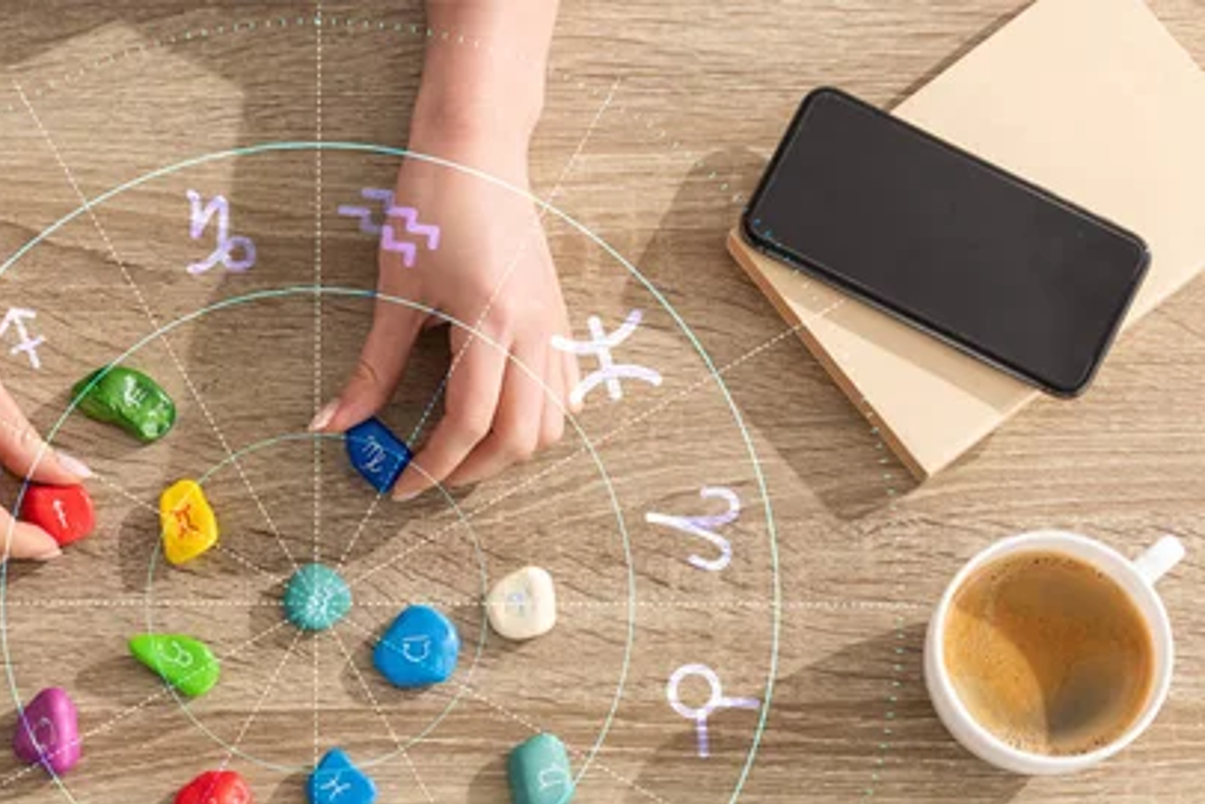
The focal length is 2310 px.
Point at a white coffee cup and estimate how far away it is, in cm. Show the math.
Pixel: (1111, 568)
Endpoints: (954, 737), (1179, 541)
Span in the image = sqrt((1179 - 954)**2 + (737 - 541)**2) = 298 px
True span ~ 10.9 cm
Distance from the camera = focal length * true span / span in the image = 2310 * 10.9 / 298 = 84.5 cm
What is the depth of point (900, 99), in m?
0.901
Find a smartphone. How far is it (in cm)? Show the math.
Pixel: (945, 241)
Endpoints: (773, 158), (1117, 324)
Span in the image = sqrt((1117 - 773)**2 + (324 - 158)**2) = 382 px
True span ~ 14.5 cm
Distance from the camera = focal length * true span / span in the image = 2310 * 14.5 / 382 = 87.7 cm
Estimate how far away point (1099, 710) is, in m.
0.848
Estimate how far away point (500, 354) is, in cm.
87.8
